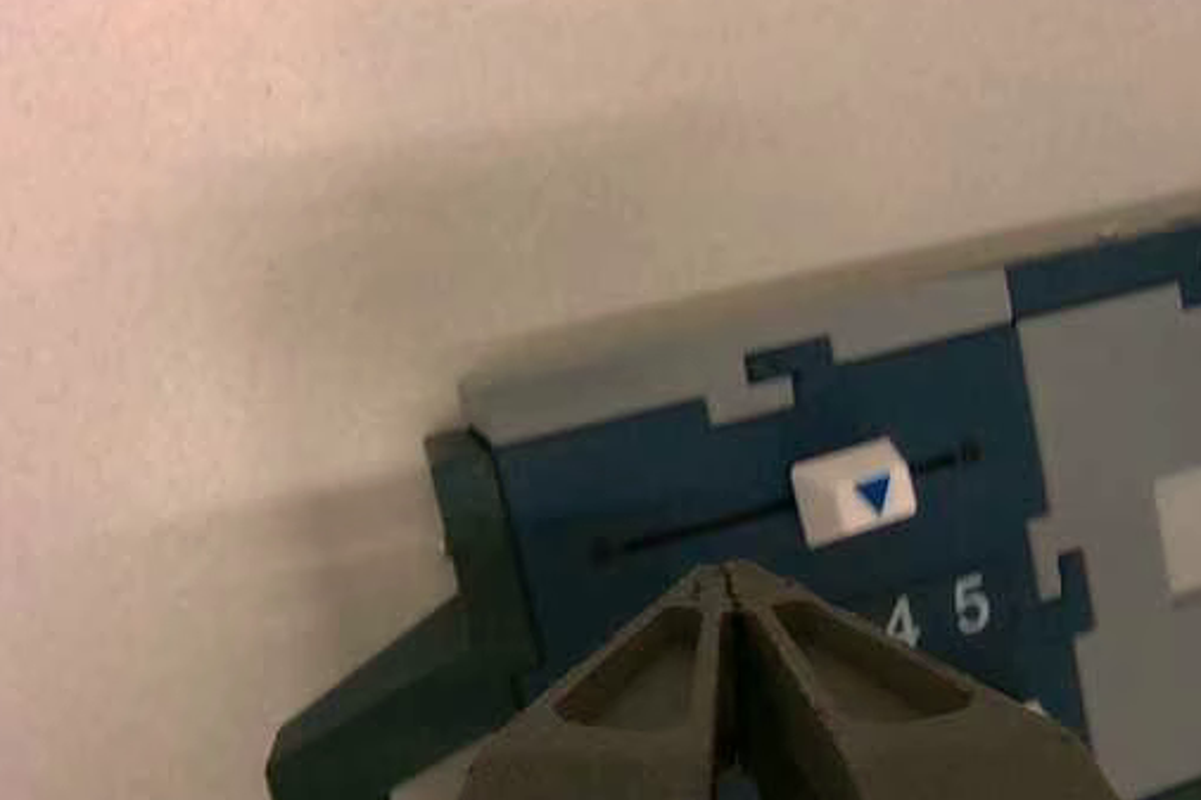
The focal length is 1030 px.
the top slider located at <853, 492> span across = 2.0 centimeters.
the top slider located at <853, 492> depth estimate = 17.1 centimeters.
